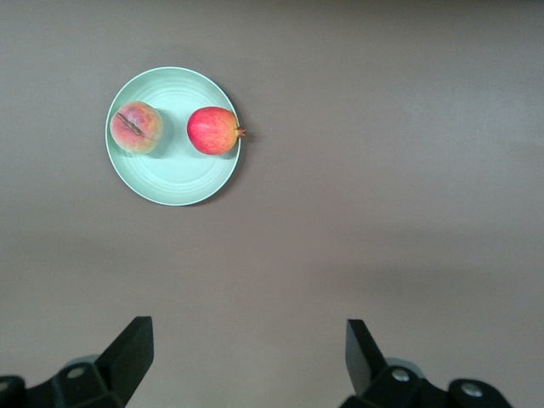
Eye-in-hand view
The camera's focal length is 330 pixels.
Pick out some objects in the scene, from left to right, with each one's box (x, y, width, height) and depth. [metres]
mint green plate: [105, 67, 136, 139], 0.574 m
peach: [110, 101, 53, 53], 0.508 m

